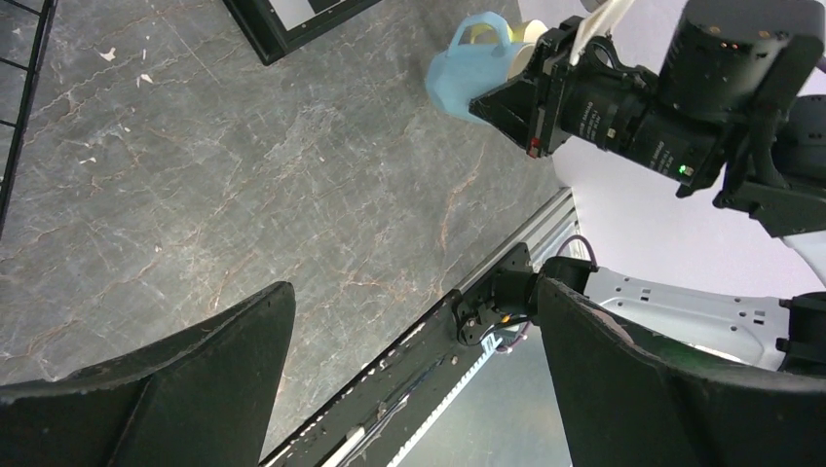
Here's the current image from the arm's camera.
Q: How far does the hand need to go straight ahead to be even with the light blue cup in cm? Number only.
A: 30.6
Q: side-to-side offset of the light blue cup from fingertips
Measure in cm. Number only. Use signs: + is left.
A: -5.2
